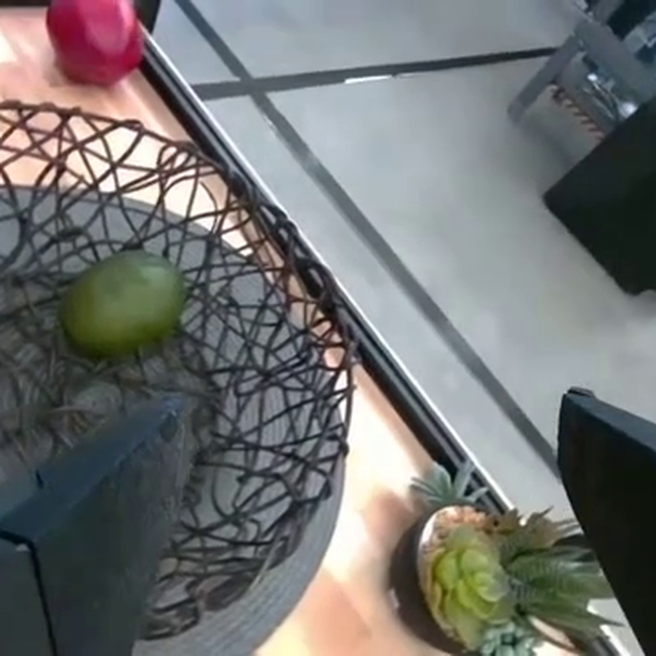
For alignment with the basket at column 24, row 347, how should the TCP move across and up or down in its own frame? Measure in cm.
left by 21.4 / down by 9.4
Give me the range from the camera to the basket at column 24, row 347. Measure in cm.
39.2
